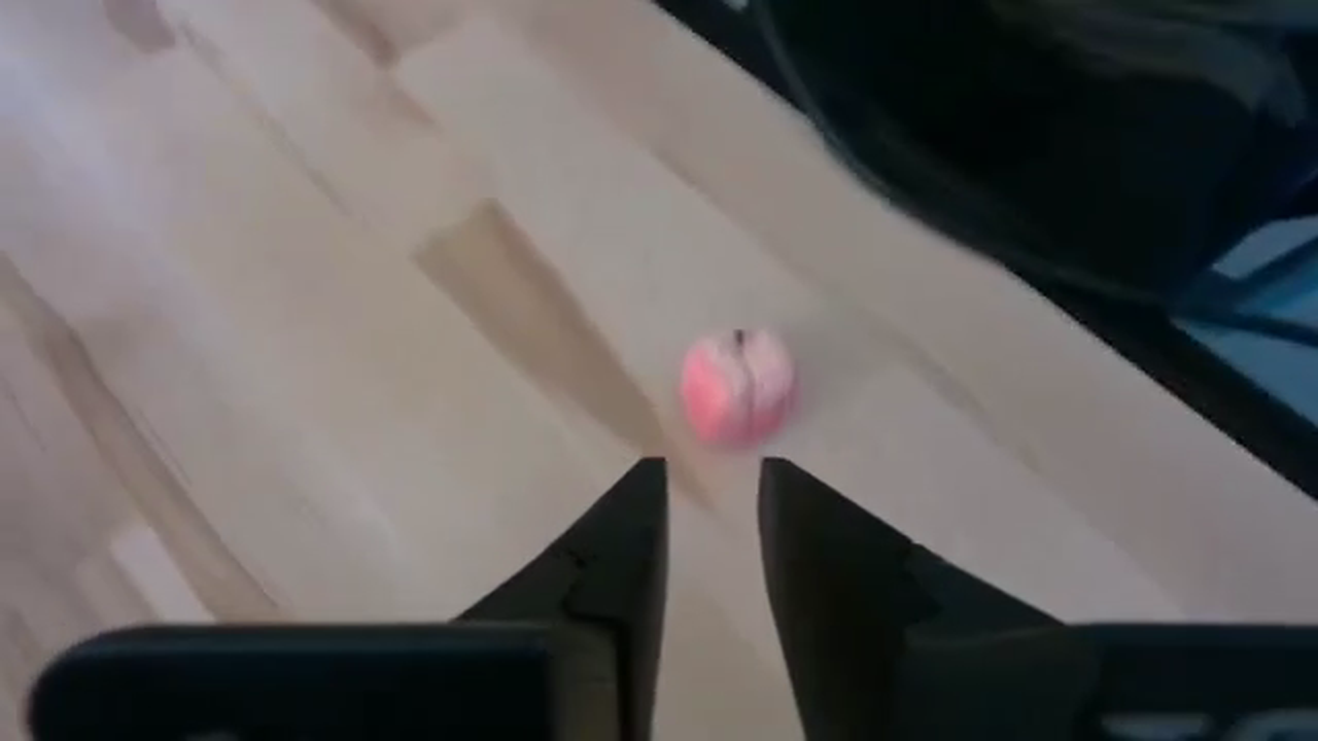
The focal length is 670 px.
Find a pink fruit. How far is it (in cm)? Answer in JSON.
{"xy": [738, 371], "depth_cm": 17.3}
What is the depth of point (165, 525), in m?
0.168
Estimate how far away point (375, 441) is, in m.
0.180
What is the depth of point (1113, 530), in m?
0.182
